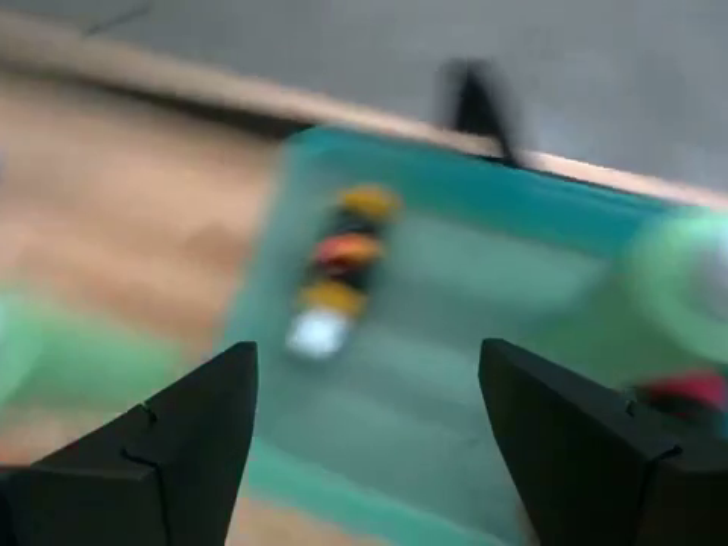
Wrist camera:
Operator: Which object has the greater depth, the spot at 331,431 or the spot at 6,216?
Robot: the spot at 6,216
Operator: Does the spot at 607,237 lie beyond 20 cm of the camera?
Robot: yes
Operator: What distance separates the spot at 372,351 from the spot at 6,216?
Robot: 27.7 cm
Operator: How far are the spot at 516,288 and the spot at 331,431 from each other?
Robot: 13.8 cm
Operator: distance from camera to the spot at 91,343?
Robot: 30.4 cm
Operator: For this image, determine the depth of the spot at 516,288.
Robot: 30.1 cm
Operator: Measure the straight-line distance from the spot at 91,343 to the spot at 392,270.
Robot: 19.8 cm
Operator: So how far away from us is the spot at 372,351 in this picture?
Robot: 29.4 cm
